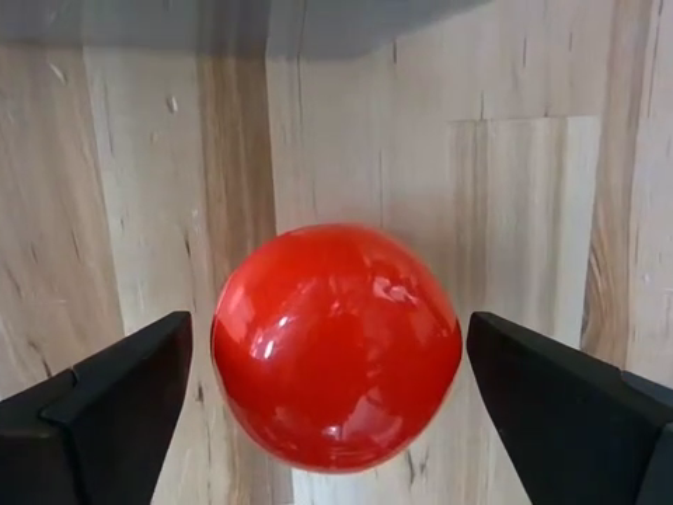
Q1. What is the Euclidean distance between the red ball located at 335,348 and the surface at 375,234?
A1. ~28 millimeters.

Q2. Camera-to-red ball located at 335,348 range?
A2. ~88 millimeters.

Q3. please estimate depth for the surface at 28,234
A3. ~113 millimeters.

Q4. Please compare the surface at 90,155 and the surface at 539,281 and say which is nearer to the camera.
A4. The surface at 90,155.

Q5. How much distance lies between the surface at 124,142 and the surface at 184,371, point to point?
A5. ~60 millimeters.

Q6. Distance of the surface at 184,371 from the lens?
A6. ~96 millimeters.

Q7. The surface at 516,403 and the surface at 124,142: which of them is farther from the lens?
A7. The surface at 124,142.

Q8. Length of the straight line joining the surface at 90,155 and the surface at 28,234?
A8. ~28 millimeters.

